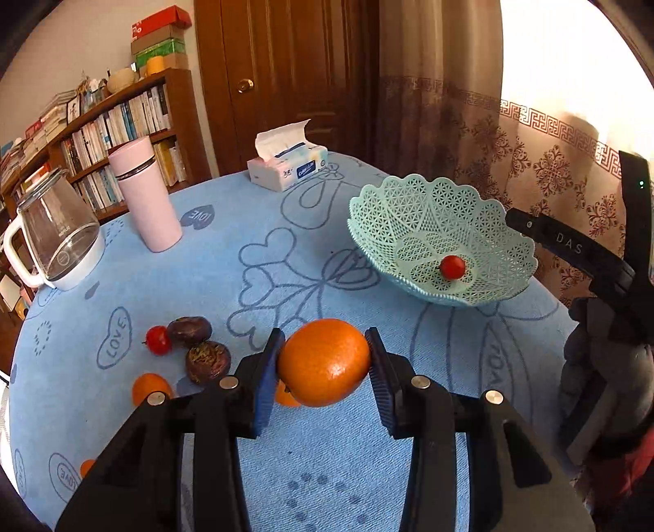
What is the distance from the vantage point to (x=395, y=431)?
6.5 cm

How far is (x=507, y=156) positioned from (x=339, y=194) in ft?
1.852

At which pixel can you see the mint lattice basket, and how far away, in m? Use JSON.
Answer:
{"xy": [409, 213], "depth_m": 0.321}

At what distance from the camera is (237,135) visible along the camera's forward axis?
3.400 ft

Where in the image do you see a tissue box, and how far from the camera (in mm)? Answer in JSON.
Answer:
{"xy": [288, 168], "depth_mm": 399}

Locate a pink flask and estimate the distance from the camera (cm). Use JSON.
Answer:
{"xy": [145, 197], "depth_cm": 26.2}

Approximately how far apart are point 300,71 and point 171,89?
0.574 m

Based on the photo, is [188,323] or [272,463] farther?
[188,323]

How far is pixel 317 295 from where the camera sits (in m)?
0.249

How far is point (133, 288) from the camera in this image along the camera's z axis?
26.1cm

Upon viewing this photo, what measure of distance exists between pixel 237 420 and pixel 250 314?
0.588 feet

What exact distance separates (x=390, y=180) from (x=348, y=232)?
9.0 cm

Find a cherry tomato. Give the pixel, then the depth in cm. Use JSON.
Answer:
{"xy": [452, 267], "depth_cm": 23.8}

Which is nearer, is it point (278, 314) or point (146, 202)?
point (278, 314)

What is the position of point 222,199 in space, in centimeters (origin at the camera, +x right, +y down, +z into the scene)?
(-18.1, -12.5, 41.0)

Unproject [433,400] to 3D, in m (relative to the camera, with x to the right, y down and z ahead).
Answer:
(0.034, 0.040, 0.066)

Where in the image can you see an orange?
(150,388)

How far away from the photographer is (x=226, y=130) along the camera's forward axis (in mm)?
1008

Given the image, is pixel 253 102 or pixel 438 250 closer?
pixel 438 250

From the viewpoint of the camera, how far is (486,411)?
5.7 cm

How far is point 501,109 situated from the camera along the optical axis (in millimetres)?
468

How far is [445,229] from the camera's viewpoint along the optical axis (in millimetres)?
313

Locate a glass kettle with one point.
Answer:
(57, 246)
